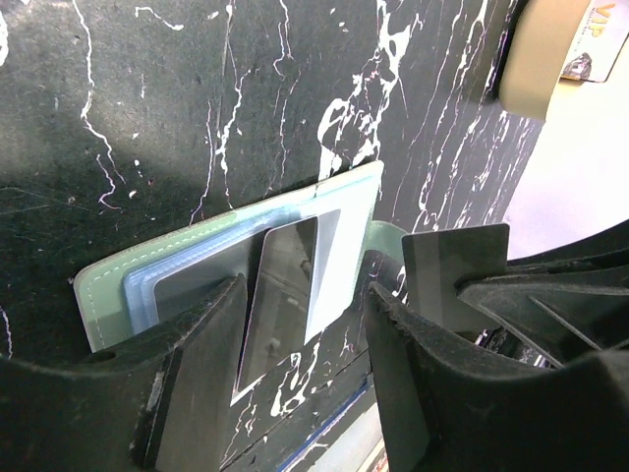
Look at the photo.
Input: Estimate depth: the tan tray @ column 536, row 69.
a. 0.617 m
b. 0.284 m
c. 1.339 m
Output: b.
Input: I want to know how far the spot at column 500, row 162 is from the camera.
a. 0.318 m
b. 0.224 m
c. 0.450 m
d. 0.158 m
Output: c.
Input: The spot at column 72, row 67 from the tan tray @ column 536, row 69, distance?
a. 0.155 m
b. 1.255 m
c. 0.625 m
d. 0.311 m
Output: d.
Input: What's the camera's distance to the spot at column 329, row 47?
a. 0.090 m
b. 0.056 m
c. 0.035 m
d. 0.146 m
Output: d.
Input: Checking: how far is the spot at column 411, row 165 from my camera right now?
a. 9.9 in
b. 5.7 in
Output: a.
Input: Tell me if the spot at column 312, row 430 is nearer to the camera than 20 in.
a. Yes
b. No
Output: a.
